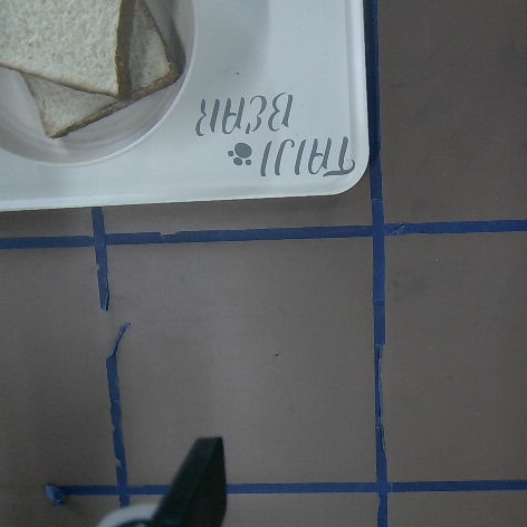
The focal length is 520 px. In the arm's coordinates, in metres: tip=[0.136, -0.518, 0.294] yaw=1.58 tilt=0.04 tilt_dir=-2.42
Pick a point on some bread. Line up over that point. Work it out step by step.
Bread: pixel (66, 38)
Spot straight below the gripper: (366, 301)
Gap right in the picture ≈ -0.212 m
Gap up in the picture ≈ 0.208 m
Picture right, in the arm's axes = (cos(yaw), sin(yaw)) = (cos(1.58), sin(1.58)) = (-0.009, 1.000)
Picture up, in the arm's axes = (-sin(yaw), cos(yaw)) = (-1.000, -0.009)
Move = gap right * picture right + gap up * picture up = -0.212 * (-0.009, 1.000) + 0.208 * (-1.000, -0.009) = (-0.206, -0.214) m
Goal = tip + move = (0.136, -0.518) + (-0.206, -0.214) = (-0.070, -0.732) m
Length of the move = sqrt((-0.206)^2 + (-0.214)^2) = 0.297 m
Lined up to begin with (within 0.02 m)? 0.297 >= 0.02, so no
